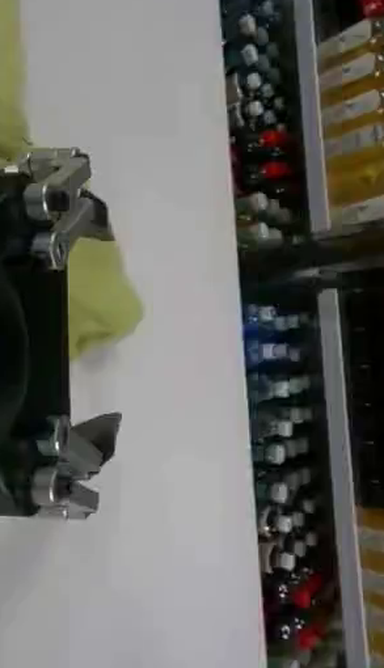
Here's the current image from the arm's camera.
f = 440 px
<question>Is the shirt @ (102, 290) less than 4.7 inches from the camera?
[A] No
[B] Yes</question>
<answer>[A] No</answer>
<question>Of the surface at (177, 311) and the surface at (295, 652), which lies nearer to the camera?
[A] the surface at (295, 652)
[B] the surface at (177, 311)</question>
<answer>[B] the surface at (177, 311)</answer>
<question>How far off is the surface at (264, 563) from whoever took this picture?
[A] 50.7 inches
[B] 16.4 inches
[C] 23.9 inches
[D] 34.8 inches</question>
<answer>[D] 34.8 inches</answer>
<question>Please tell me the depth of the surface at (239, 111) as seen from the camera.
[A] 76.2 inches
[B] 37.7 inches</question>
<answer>[B] 37.7 inches</answer>
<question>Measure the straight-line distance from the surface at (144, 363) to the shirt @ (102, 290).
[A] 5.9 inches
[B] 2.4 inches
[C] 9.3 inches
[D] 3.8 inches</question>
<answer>[B] 2.4 inches</answer>
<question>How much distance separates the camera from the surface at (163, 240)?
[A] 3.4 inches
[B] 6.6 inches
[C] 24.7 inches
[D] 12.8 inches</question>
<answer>[D] 12.8 inches</answer>
